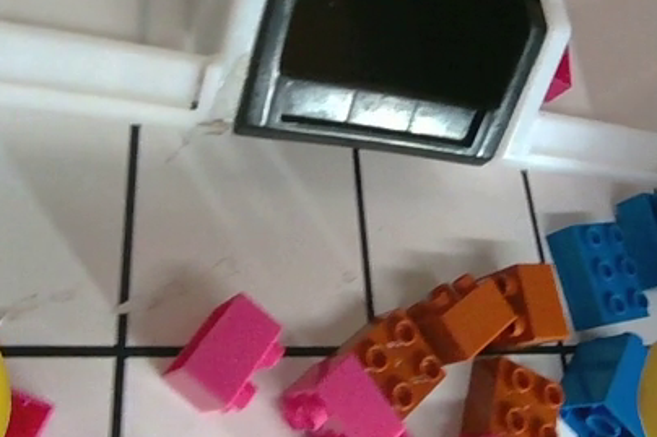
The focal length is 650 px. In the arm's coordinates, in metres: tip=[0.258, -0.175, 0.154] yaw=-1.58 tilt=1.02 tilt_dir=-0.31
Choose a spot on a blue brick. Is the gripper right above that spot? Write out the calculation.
Blue brick: pixel (596, 268)
Spot straight below the gripper: (123, 431)
Error right in the picture ≈ 0.201 m
Error up in the picture ≈ 0.074 m
Picture right, in the arm's axes = (cos(yaw), sin(yaw)) = (cos(-1.58), sin(-1.58)) = (-0.009, -1.000)
Picture up, in the arm's axes = (-sin(yaw), cos(yaw)) = (1.000, -0.009)
Move = error right × picture right + error up × picture up = 0.201 × (-0.009, -1.000) + 0.074 × (1.000, -0.009) = (0.072, -0.202) m
Goal = tip + move = (0.258, -0.175) + (0.072, -0.202) = (0.330, -0.377) m
Length of the move = √(0.072² + (-0.202)²) = 0.214 m
Lined up (within 0.02 m)? 0.214 ≥ 0.02, so no
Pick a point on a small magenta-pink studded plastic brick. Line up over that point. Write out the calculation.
Small magenta-pink studded plastic brick: pixel (234, 345)
Spot straight below the gripper: (123, 431)
Error right in the picture ≈ 0.026 m
Error up in the picture ≈ 0.024 m
Picture right, in the arm's axes = (cos(yaw), sin(yaw)) = (cos(-1.58), sin(-1.58)) = (-0.009, -1.000)
Picture up, in the arm's axes = (-sin(yaw), cos(yaw)) = (1.000, -0.009)
Move = error right × picture right + error up × picture up = 0.026 × (-0.009, -1.000) + 0.024 × (1.000, -0.009) = (0.024, -0.026) m
Goal = tip + move = (0.258, -0.175) + (0.024, -0.026) = (0.282, -0.201) m
Length of the move = √(0.024² + (-0.026)²) = 0.035 m
Already lined up (within 0.02 m)? 0.035 ≥ 0.02, so no
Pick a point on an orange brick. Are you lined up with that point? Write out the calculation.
Orange brick: pixel (513, 403)
Spot straight below the gripper: (123, 431)
Error right in the picture ≈ 0.145 m
Error up in the picture ≈ 0.013 m
Picture right, in the arm's axes = (cos(yaw), sin(yaw)) = (cos(-1.58), sin(-1.58)) = (-0.009, -1.000)
Picture up, in the arm's axes = (-sin(yaw), cos(yaw)) = (1.000, -0.009)
Move = error right × picture right + error up × picture up = 0.145 × (-0.009, -1.000) + 0.013 × (1.000, -0.009) = (0.012, -0.145) m
Goal = tip + move = (0.258, -0.175) + (0.012, -0.145) = (0.270, -0.320) m
Length of the move = √(0.012² + (-0.145)²) = 0.145 m
Lined up (within 0.02 m)? 0.145 ≥ 0.02, so no
